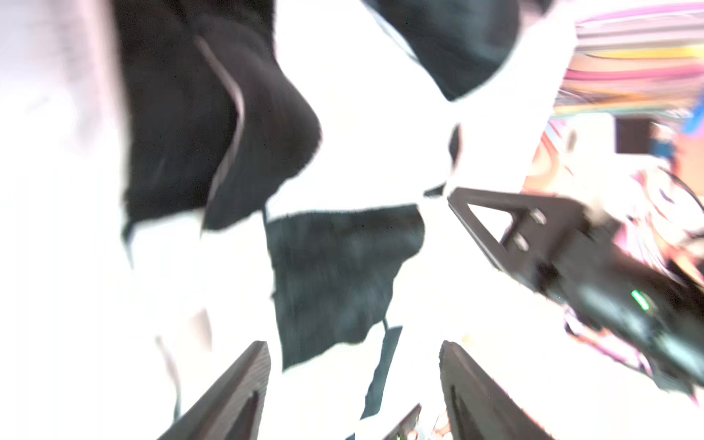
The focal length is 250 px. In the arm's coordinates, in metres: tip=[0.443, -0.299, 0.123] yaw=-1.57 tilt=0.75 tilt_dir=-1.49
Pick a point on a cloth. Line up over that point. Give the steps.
Cloth: pixel (342, 274)
Spot straight below the gripper: (256, 257)
Gap right in the picture ≈ 0.065 m
Gap up in the picture ≈ -0.040 m
Picture right, in the arm's axes = (cos(yaw), sin(yaw)) = (cos(-1.57), sin(-1.57)) = (0.001, -1.000)
Picture up, in the arm's axes = (-sin(yaw), cos(yaw)) = (1.000, 0.001)
Move = gap right × picture right + gap up × picture up = 0.065 × (0.001, -1.000) + (-0.040) × (1.000, 0.001) = (-0.040, -0.065) m
Goal = tip + move = (0.443, -0.299) + (-0.040, -0.065) = (0.403, -0.364) m
Distance to move = √((-0.040)² + (-0.065)²) = 0.076 m
Lined up already (within 0.02 m)? 0.076 ≥ 0.02, so no
